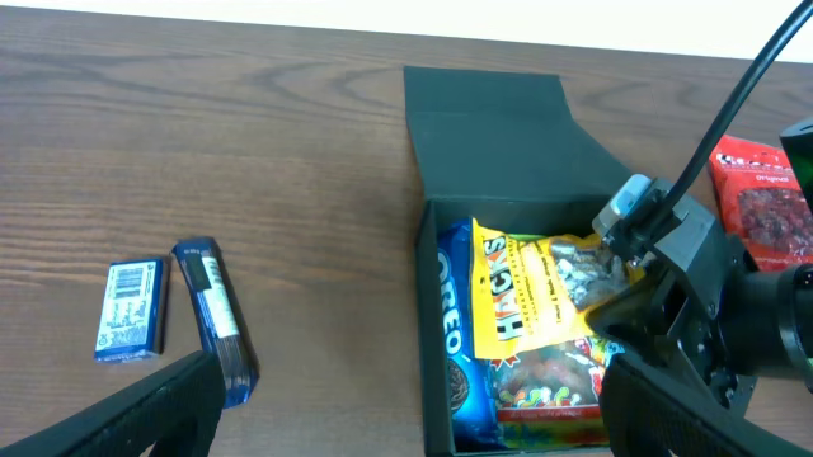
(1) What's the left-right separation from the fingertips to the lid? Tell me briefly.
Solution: Looks like 3.7 inches to the right.
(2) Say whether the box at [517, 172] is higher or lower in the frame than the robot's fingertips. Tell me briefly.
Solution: The box at [517, 172] is higher in the frame.
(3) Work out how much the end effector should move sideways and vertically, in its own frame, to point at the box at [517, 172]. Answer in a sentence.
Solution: The in-plane displacement from the gripper axis to the box at [517, 172] amounts to 3.8 inches to the right and 1.7 inches down.
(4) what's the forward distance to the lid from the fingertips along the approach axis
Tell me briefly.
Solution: About 13.3 inches, forward only.
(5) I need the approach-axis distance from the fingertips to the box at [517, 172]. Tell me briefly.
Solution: 11.1 inches or so.
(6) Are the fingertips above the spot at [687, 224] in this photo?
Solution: No.
